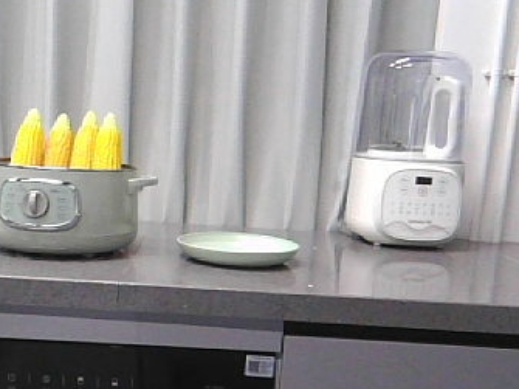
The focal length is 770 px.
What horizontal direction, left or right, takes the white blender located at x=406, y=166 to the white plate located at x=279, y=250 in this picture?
Left.
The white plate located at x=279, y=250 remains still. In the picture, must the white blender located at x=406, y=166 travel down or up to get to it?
Down.
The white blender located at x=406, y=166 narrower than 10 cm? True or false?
False.
